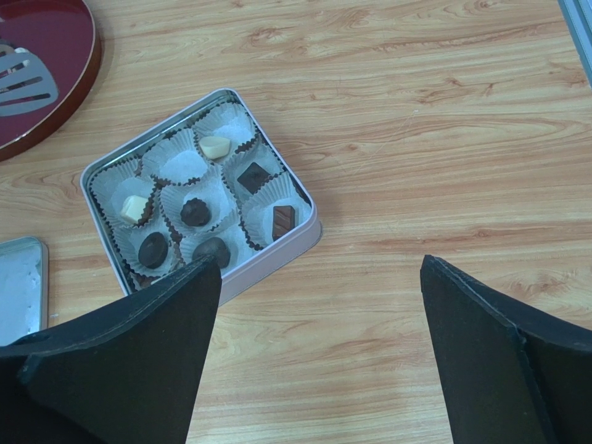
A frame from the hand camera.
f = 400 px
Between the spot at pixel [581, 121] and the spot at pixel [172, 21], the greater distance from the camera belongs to the spot at pixel [172, 21].
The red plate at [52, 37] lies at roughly fifty-eight centimetres from the camera.
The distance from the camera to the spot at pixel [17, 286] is forty-four centimetres.
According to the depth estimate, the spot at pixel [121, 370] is eight centimetres from the camera.
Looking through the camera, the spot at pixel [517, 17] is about forty-six centimetres away.
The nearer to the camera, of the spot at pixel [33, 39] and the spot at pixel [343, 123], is the spot at pixel [343, 123].
